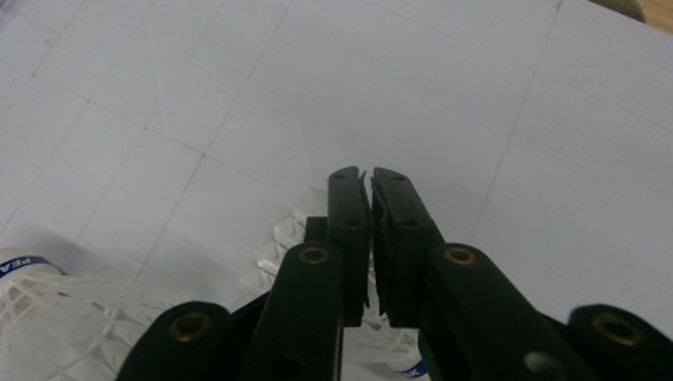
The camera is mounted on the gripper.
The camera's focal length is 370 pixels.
The camera sees the point at column 509, row 96 at a depth of 16.9 cm.
The camera is separated from the point at column 190, row 59 by 16.9 cm.
The distance separating the point at column 509, row 96 and the point at column 266, row 131 is roughly 11.3 cm.
The camera is separated from the point at column 292, row 156 by 16.1 cm.
From the viewpoint of this photo, the point at column 66, row 39 is 17.0 cm away.
The point at column 636, row 71 appears at a camera distance of 17.4 cm.
From the viewpoint of this photo, the point at column 541, row 200 is 15.9 cm away.
The point at column 266, row 131 lies at roughly 16.3 cm from the camera.
